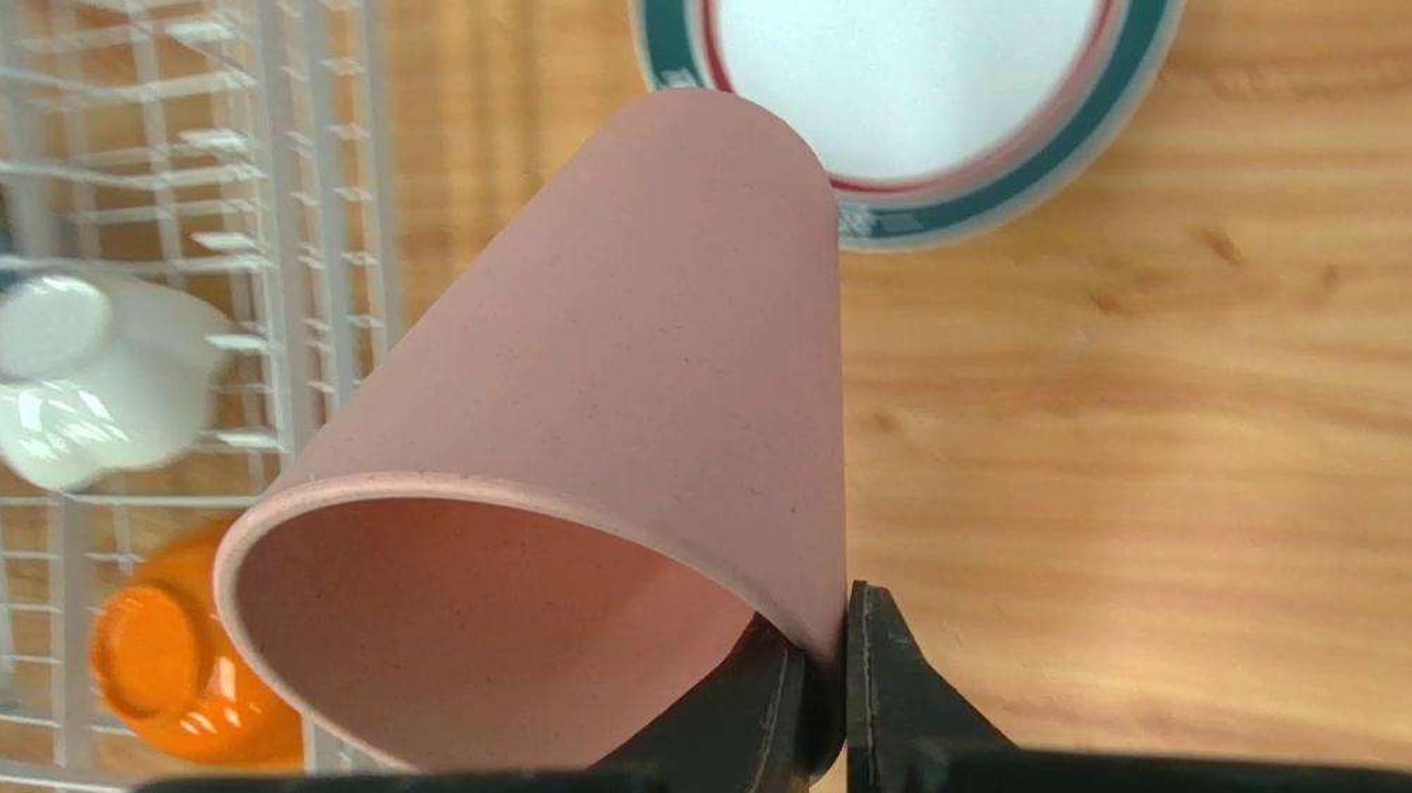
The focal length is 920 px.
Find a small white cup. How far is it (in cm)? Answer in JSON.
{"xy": [91, 356], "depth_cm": 34.6}
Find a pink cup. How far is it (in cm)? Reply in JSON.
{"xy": [505, 561], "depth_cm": 16.1}
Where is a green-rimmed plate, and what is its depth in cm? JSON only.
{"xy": [958, 95], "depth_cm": 33.6}
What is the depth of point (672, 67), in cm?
35.4
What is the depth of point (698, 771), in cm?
7.5
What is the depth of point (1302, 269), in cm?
32.8
